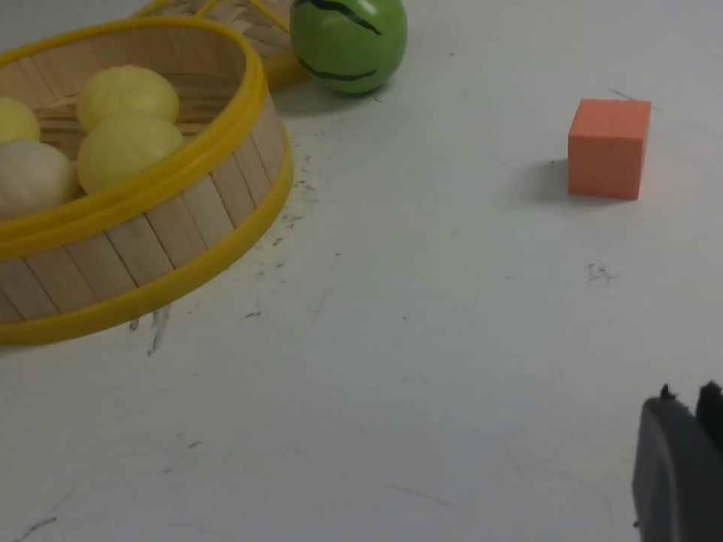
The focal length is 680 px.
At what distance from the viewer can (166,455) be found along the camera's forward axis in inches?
11.13

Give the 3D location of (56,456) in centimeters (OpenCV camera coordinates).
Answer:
(-12.7, 7.8, 29.6)

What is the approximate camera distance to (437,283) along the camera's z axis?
0.319m

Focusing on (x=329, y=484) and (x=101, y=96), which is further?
(x=101, y=96)

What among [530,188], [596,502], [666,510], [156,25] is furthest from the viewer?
[156,25]

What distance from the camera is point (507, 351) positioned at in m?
0.279

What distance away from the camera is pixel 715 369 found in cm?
24.9

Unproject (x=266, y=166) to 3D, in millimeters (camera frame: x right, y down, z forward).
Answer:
(-50, -55, 368)

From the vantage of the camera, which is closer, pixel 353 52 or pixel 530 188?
pixel 530 188

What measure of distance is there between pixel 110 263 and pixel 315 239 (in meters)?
0.099

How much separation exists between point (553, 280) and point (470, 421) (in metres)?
0.082

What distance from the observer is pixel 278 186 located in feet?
1.254

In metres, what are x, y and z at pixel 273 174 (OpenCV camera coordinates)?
(-0.047, -0.052, 0.376)

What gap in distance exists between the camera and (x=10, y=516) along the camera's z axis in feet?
0.915

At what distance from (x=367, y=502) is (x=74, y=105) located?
354mm

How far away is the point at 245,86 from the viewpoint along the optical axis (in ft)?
1.178

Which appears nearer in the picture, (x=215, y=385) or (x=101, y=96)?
(x=215, y=385)

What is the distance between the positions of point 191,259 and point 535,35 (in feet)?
0.946

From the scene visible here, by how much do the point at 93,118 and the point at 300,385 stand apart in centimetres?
22.0

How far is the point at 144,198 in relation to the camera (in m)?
0.316

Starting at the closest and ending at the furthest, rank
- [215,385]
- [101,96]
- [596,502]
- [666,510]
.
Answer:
[666,510] < [596,502] < [215,385] < [101,96]

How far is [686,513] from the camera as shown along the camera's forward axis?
7.9 cm

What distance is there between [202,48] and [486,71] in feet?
0.598
